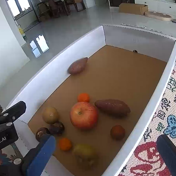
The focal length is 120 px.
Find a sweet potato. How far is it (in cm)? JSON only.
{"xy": [112, 107], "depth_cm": 26.5}
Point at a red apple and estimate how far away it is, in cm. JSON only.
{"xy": [83, 115], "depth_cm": 24.7}
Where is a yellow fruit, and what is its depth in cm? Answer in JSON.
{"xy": [85, 153], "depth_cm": 21.3}
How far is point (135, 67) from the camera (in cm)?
37.5
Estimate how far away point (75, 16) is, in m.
2.726
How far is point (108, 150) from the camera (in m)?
0.247
